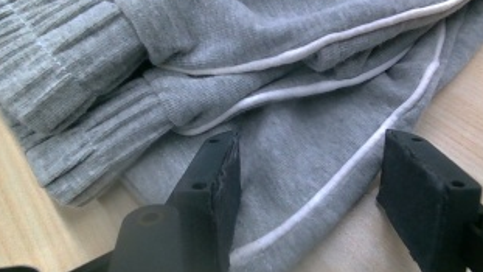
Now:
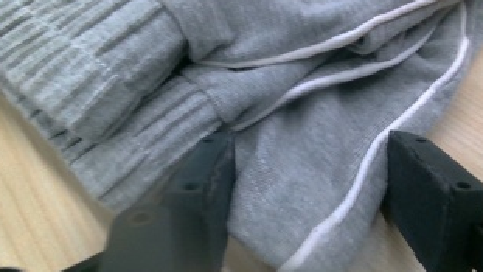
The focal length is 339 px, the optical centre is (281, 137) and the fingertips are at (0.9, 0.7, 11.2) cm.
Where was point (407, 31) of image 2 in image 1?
[372, 51]
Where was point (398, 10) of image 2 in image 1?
[354, 29]
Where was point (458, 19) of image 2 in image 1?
[434, 42]
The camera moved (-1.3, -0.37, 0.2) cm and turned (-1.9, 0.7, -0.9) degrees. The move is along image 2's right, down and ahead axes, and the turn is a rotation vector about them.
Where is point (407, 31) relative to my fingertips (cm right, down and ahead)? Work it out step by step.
Same point in image 1: (372, 51)
Lens distortion: small
Corrected for the turn = (372, 51) rotated by (1.9, -0.7, 0.9) degrees = (370, 41)
Parallax in x = 370 - 407 = -37 px
Pixels from centre = 370 - 281 = 89 px
Depth = (focal length · move right - pixels from centre · move ahead) / parallax = (339 · (-1.3) - 89 · 0.2) / (-37) = (-440.7 - 17.8) / (-37) = -458.5 / (-37) = 12.4 cm
Right of the camera = (x - centre x) · depth / focal length = (407 - 281) · 12.4 / 339 = 4.6 cm
Down from the camera = (y - centre y) · depth / focal length = (31 - 137) · 12.4 / 339 = -3.9 cm
Offset = (right, down, depth) - fingertips = (4.6, -3.9, 12.4) - (0.9, 0.7, 11.2) = (3.7, -4.6, 1.2) cm
Between the fingers? no
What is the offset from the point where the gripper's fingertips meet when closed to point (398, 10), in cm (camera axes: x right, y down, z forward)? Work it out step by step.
Same point in image 1: (354, 29)
Lens distortion: small
Corrected for the turn = (354, 29) rotated by (1.9, -0.7, 0.9) degrees = (352, 18)
Parallax in x = 352 - 398 = -46 px
Pixels from centre = 352 - 281 = 71 px
Depth = (focal length · move right - pixels from centre · move ahead) / parallax = (339 · (-1.3) - 71 · 0.2) / (-46) = (-440.7 - 14.2) / (-46) = -454.9 / (-46) = 9.9 cm
Right of the camera = (x - centre x) · depth / focal length = (398 - 281) · 9.9 / 339 = 3.4 cm
Down from the camera = (y - centre y) · depth / focal length = (10 - 137) · 9.9 / 339 = -3.7 cm
Offset = (right, down, depth) - fingertips = (3.4, -3.7, 9.9) - (0.9, 0.7, 11.2) = (2.5, -4.4, -1.3) cm
Between the fingers? no
